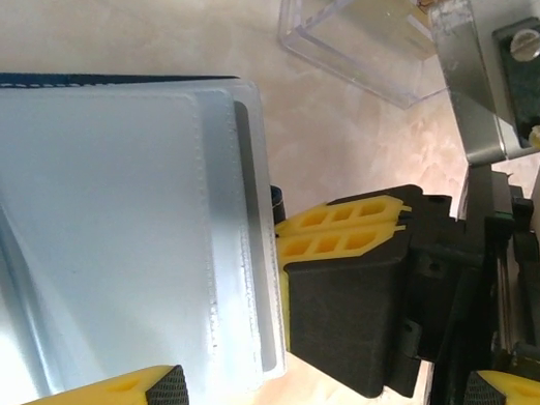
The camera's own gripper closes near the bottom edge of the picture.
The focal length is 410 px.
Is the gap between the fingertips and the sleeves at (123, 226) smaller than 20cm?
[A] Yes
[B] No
A

